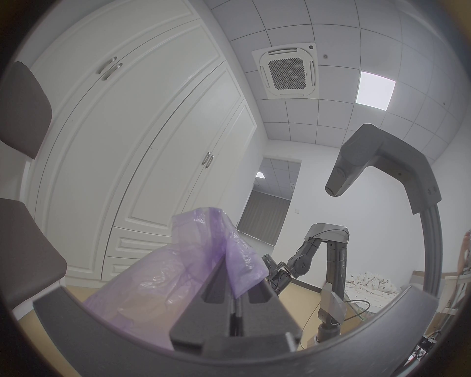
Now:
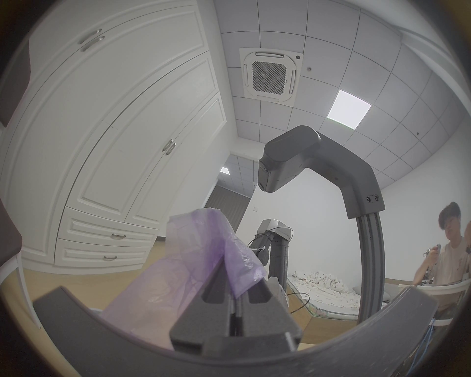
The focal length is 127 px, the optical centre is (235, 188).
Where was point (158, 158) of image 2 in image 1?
[199, 171]
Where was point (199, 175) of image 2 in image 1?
[236, 182]
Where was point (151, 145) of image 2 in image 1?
[191, 160]
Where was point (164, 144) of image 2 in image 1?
[203, 157]
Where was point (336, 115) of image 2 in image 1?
[365, 99]
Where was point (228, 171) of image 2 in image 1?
[263, 175]
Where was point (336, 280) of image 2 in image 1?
[384, 280]
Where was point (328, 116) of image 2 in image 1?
[357, 101]
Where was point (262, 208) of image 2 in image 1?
[304, 209]
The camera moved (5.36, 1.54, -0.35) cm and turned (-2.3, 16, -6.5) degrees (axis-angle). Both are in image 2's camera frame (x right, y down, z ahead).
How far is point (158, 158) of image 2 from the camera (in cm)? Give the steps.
In image 1: (199, 171)
Lens distortion: too large to triangulate
Estimated depth ≈ 77.2 cm
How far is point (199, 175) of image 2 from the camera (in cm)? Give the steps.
In image 1: (236, 182)
Lens distortion: small
Corrected for the turn = (236, 182) rotated by (2.3, -16, 6.5) degrees = (201, 175)
Disparity in x = 201 − 199 = 2 px, too small to triangulate
Estimated depth ≈ 231.8 cm
